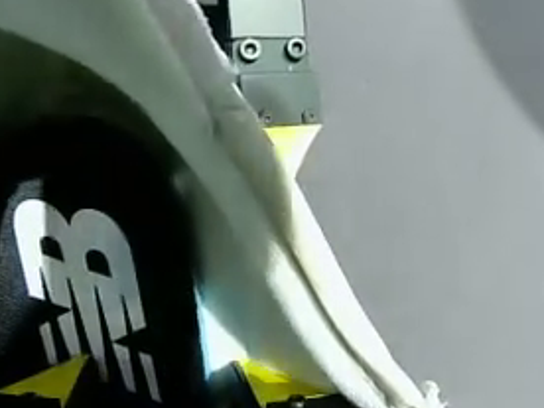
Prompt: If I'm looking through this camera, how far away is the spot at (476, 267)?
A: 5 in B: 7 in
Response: B

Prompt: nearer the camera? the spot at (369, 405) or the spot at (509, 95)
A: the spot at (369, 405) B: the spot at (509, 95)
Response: A

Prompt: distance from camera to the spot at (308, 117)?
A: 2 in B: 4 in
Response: B

